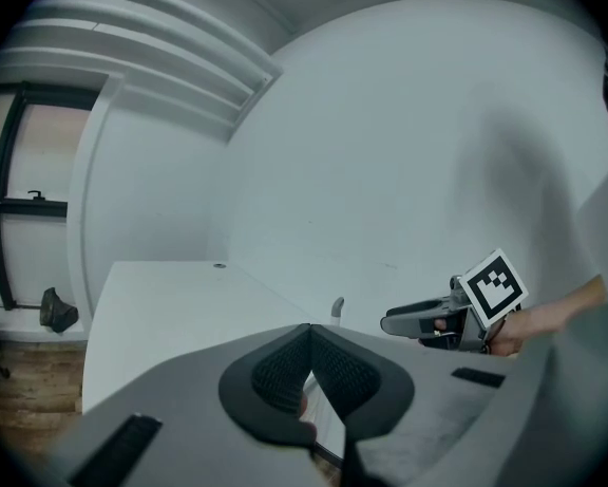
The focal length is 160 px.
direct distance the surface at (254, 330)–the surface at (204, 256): 1109 millimeters
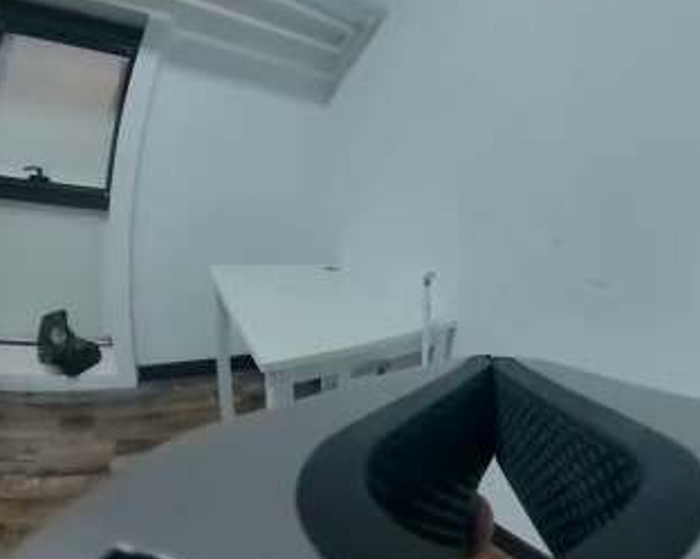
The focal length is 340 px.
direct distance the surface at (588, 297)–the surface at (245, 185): 1773 millimeters
